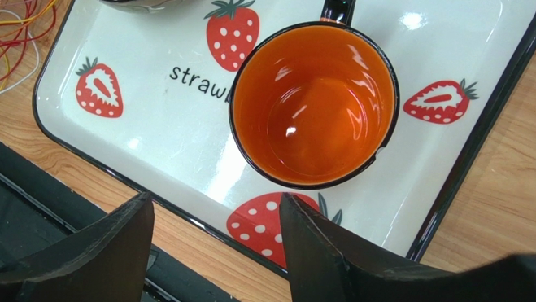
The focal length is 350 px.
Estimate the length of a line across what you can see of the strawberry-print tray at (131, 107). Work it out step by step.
Actual span ≈ 36.5 cm
Edge pixels: (37, 120), (494, 120)
Span in the image = 494 - 37 = 457 px
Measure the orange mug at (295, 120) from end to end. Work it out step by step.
Actual span ≈ 8.8 cm
Edge pixels: (247, 160), (381, 49)
Span in the image = √((381 - 247)² + (160 - 49)²) = 174 px
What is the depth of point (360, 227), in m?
0.252
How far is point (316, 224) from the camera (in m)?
0.106
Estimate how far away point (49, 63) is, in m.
0.333
